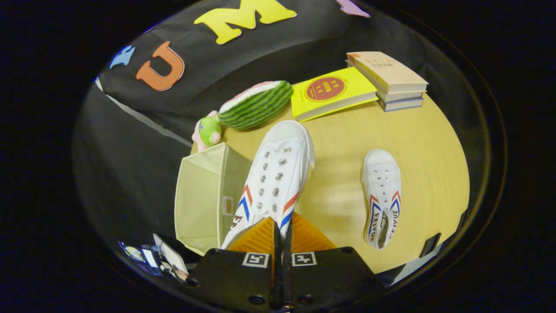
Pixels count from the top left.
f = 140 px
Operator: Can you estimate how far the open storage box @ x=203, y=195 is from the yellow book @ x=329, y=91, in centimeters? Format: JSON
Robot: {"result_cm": 50.9}
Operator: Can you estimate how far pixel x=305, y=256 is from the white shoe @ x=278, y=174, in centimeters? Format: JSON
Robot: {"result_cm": 9.7}
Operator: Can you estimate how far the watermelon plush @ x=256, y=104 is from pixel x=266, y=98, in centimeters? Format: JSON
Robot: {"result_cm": 3.8}
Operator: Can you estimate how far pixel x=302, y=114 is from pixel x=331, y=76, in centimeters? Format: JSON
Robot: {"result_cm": 19.7}
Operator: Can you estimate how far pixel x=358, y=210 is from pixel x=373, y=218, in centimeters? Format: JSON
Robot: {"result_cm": 5.5}
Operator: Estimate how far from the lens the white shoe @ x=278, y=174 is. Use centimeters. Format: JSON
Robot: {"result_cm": 14.3}
